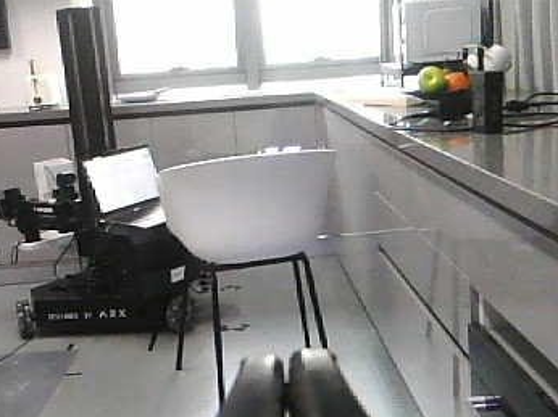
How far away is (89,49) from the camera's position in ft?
10.440

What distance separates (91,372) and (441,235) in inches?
61.85

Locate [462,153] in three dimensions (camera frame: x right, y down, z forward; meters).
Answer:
(0.346, -0.104, 1.503)

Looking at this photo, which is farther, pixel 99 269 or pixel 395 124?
pixel 99 269

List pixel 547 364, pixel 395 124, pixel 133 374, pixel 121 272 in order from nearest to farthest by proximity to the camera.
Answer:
pixel 547 364 → pixel 395 124 → pixel 133 374 → pixel 121 272

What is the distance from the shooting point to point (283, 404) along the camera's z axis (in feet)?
0.321

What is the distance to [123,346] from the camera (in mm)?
3023

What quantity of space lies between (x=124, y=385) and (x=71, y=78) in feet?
4.165

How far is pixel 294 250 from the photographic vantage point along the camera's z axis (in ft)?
7.805

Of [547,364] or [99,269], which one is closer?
[547,364]

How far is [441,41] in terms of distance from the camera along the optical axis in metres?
3.207

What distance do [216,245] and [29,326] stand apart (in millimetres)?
1283

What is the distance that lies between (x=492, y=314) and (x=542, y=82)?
1563 millimetres

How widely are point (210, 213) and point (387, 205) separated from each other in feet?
1.693

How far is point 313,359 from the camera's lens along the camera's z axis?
11.1 centimetres

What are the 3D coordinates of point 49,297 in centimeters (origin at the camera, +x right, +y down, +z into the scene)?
(-91.8, 35.6, 319.9)

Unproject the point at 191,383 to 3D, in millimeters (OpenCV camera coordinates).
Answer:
(-289, 581, 2629)

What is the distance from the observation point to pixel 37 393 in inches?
104.26

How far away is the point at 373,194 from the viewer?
257.9cm

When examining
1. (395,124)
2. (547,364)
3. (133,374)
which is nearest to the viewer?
(547,364)

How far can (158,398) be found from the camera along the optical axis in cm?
253.0

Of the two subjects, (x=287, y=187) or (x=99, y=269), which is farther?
(x=99, y=269)

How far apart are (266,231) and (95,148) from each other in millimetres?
1206
